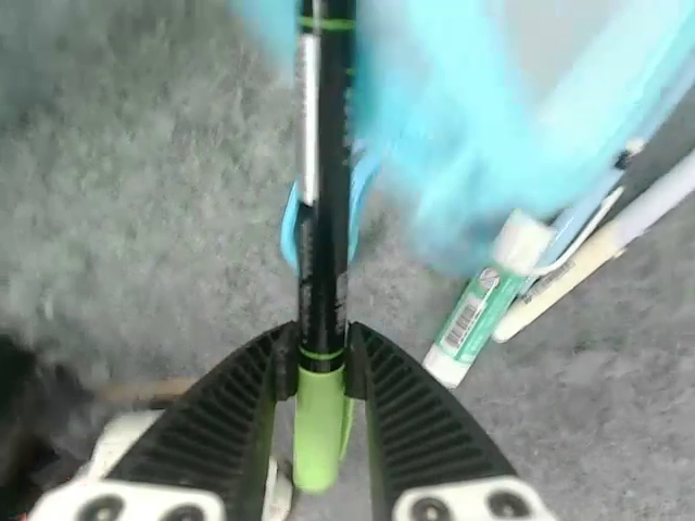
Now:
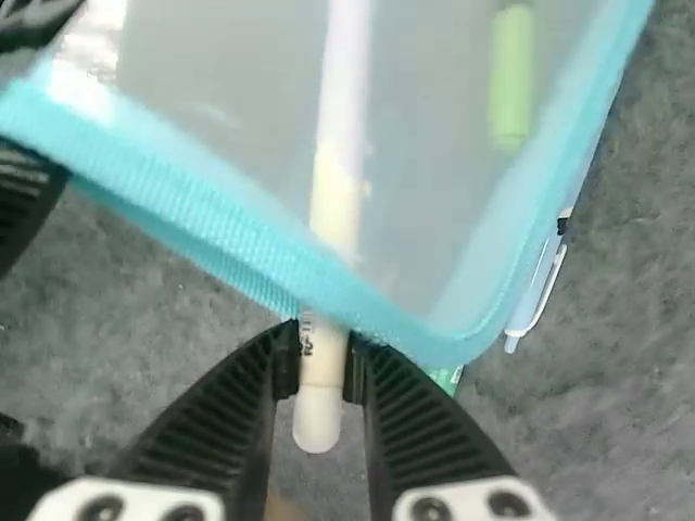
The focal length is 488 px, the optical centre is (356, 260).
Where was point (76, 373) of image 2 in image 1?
[46, 228]
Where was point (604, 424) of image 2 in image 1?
[607, 395]
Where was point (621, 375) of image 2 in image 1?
[640, 345]
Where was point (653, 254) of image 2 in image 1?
out of view
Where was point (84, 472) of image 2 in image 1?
[32, 346]
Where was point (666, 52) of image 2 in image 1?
out of view
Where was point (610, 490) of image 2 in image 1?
[595, 464]
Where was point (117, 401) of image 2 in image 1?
[90, 271]
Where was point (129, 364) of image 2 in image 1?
[111, 229]
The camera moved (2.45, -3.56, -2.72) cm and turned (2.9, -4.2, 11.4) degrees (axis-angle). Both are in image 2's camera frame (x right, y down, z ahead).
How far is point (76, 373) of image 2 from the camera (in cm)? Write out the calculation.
Match in image 1: (46, 228)
Lens distortion: small
Corrected for the turn = (46, 228) rotated by (-2.9, 4.2, -11.4) degrees = (96, 309)
Shift in y = 309 - 373 = -64 px
Pixels from centre = 309 - 260 = 49 px
Depth = (focal length × move down - pixels from centre × move ahead) / shift = (488 × (-3.56) - 49 × (-2.72)) / (-64) = (-1737.28 - (-133.28)) / (-64) = -1604 / (-64) = 25.1 cm
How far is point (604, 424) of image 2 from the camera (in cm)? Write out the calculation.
Match in image 1: (607, 395)
Lens distortion: small
Corrected for the turn = (607, 395) rotated by (-2.9, 4.2, -11.4) degrees = (684, 369)
Shift in x = 684 - 604 = 80 px
Pixels from centre = 684 - 356 = 328 px
Depth = (focal length × move right - pixels from centre × move ahead) / shift = (488 × 2.45 - 328 × (-2.72)) / 80 = (1195.6 - (-892.16)) / 80 = 2087.76 / 80 = 26.1 cm
